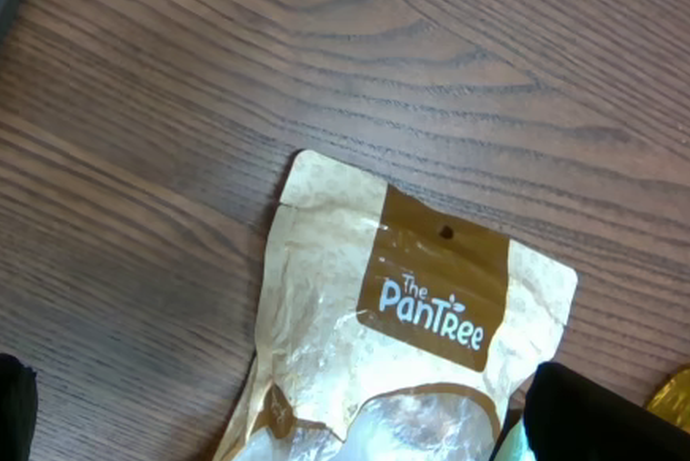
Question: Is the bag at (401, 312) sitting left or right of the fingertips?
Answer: right

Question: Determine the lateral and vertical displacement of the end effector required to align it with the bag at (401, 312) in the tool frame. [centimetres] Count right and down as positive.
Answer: 5.4, 6.2

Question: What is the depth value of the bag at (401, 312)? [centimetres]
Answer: 21.4

